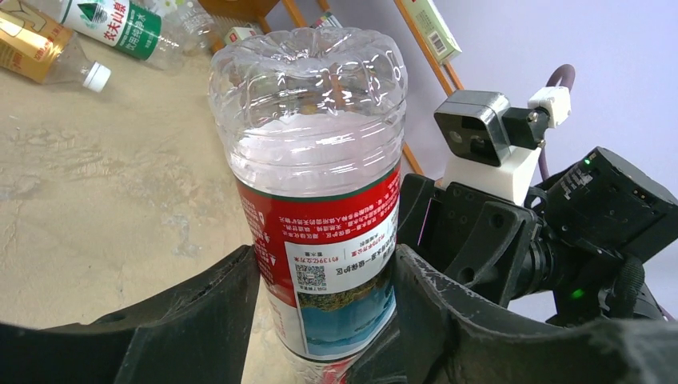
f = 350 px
depth from camera for the surface at column 324, row 302
Answer in cm. Number only. 12.3
How much distance lies between the surface at column 440, row 347 and the surface at column 416, row 333, point to point? Answer in cm. Number only. 2.3
Find which of the surface at column 416, row 333 and the surface at column 379, row 333 lies farther from the camera. surface at column 379, row 333
Which is closest to the camera between the surface at column 234, row 138 and the surface at column 440, row 347? surface at column 440, row 347
